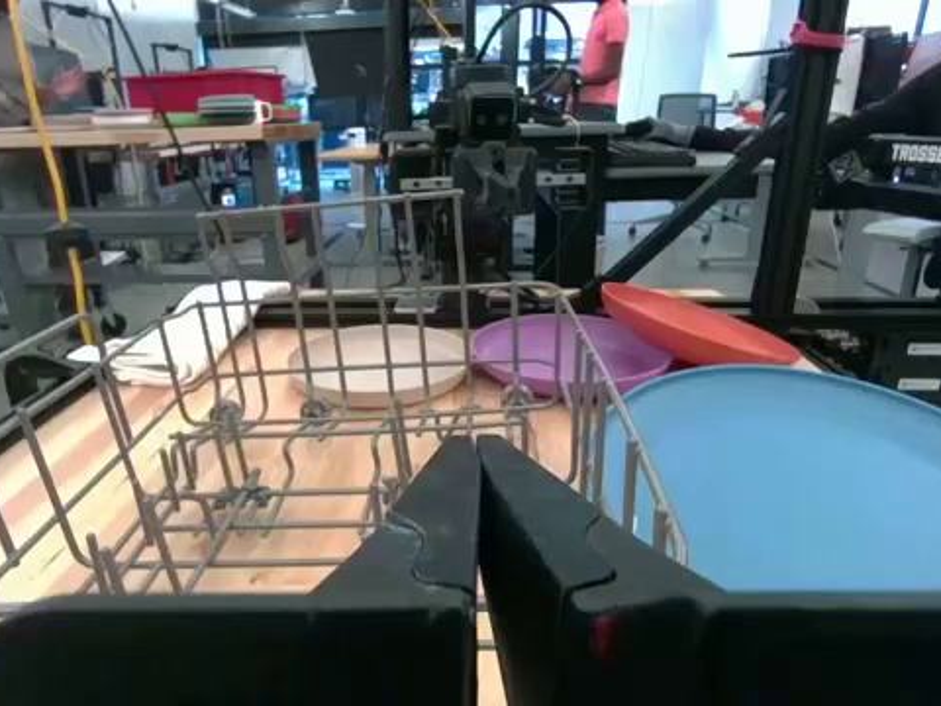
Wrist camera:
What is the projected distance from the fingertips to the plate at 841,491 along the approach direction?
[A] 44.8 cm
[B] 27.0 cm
[B]
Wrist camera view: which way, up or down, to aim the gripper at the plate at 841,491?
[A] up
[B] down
[B]
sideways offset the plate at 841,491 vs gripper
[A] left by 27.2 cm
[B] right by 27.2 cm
[B]
